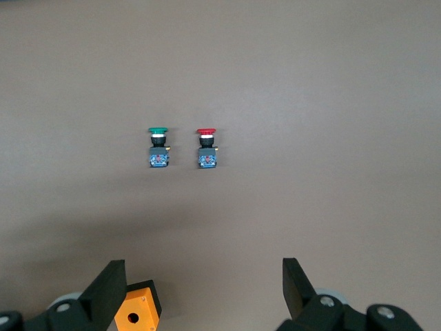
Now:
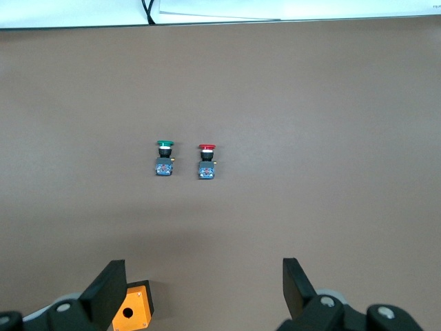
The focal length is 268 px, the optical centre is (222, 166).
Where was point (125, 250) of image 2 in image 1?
[125, 250]
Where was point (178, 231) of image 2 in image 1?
[180, 227]
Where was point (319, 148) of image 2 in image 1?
[335, 124]
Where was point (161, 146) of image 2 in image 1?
[154, 134]
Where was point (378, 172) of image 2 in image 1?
[403, 147]
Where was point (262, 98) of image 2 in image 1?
[267, 69]
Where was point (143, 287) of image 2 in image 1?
[148, 289]
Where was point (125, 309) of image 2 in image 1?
[130, 315]
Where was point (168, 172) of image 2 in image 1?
[164, 163]
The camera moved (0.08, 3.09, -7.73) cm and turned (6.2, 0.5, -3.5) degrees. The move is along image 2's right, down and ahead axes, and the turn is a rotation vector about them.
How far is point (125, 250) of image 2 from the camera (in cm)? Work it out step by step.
In image 1: (125, 250)
Lens distortion: small
With the camera's turn undone = (125, 250) rotated by (-6.2, -0.5, 3.5) degrees = (112, 277)
Shift in y = 277 - 250 = 27 px
Pixels from centre = 277 - 166 = 111 px
Depth = (focal length × move down - pixels from centre × move ahead) / shift = (268 × 3.09 - 111 × (-7.73)) / 27 = (828.12 - (-858.03)) / 27 = 1686.15 / 27 = 62.5 cm
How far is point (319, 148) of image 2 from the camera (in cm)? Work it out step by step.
In image 1: (335, 124)
Lens distortion: small
With the camera's turn undone = (335, 124) rotated by (-6.2, -0.5, 3.5) degrees = (333, 160)
Shift in x = 333 - 319 = 14 px
Pixels from centre = 333 - 222 = 111 px
Depth = (focal length × move right - pixels from centre × move ahead) / shift = (268 × 0.08 - 111 × (-7.73)) / 14 = (21.44 - (-858.03)) / 14 = 879.47 / 14 = 62.8 cm
